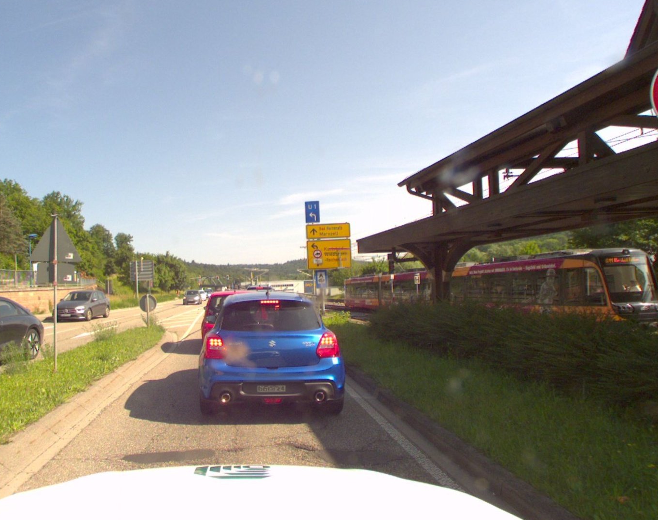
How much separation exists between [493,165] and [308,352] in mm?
7731

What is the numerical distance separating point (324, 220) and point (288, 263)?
7.66 feet

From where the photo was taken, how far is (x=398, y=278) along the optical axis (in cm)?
3918

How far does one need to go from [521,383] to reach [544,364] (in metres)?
0.39

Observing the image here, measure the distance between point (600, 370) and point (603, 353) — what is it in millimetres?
266

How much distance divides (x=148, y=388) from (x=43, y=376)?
5.28 ft

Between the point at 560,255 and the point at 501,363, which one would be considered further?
the point at 560,255

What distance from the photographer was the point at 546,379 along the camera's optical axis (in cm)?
642

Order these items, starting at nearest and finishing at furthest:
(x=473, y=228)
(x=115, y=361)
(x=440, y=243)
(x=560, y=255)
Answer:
(x=115, y=361), (x=473, y=228), (x=440, y=243), (x=560, y=255)

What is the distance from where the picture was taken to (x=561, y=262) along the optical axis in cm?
2228

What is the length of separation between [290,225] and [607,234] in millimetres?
22753

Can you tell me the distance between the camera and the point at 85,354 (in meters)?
8.64

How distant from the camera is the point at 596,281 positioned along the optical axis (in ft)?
67.8

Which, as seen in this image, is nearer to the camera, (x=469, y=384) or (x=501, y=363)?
(x=469, y=384)

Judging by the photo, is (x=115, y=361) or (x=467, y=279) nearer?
(x=115, y=361)

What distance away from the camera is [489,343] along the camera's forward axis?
8.08 meters

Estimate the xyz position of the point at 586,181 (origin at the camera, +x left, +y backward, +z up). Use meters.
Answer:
(-3.17, -7.01, 0.97)

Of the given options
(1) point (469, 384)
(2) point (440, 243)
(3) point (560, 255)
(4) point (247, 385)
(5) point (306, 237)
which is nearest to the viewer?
(4) point (247, 385)

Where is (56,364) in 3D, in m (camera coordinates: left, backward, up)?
(4.82, -7.36, -1.82)

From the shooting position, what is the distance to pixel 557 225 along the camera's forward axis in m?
11.5

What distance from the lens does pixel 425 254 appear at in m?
13.9

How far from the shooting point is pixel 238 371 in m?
5.13

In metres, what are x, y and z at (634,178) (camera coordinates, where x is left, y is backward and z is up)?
(-3.32, -6.29, 0.89)
